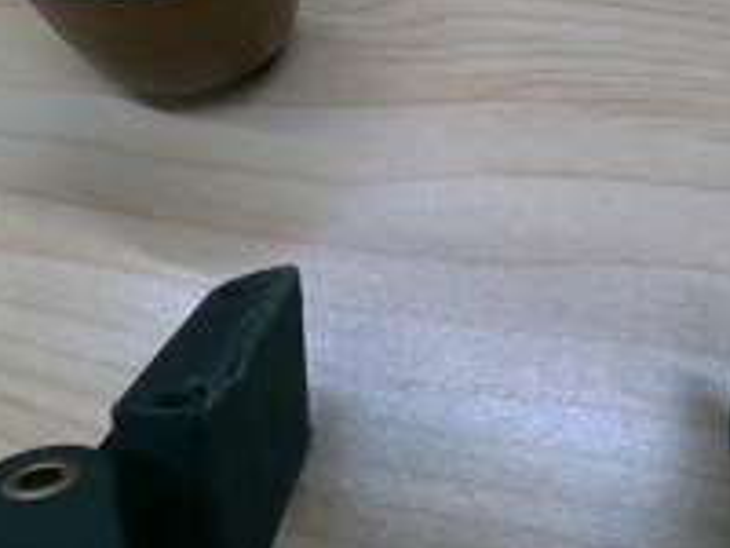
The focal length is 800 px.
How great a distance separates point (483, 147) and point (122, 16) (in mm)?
57

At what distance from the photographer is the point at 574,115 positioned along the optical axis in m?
0.132

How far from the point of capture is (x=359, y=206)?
0.127m

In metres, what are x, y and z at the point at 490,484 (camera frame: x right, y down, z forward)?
(0.017, 0.027, 0.102)

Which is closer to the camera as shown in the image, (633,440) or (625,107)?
(633,440)

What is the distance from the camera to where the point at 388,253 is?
4.79 inches

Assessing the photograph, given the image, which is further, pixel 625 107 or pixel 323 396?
pixel 625 107

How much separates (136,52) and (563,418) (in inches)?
3.17

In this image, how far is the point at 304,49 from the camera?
146 millimetres

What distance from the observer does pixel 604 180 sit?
0.410 ft

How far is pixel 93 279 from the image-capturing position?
12.4 centimetres

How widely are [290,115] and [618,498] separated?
8.2 centimetres

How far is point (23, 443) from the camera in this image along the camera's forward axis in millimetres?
112

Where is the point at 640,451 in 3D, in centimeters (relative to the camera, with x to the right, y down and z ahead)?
(3.7, 2.4, 10.2)

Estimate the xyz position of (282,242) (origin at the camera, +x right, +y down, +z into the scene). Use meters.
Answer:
(-0.012, -0.005, 0.125)

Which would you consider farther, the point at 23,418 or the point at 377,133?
the point at 377,133

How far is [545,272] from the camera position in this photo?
11.7cm

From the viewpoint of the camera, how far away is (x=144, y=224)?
0.423 ft

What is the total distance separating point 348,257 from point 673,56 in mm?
69

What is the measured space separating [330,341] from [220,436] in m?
0.052
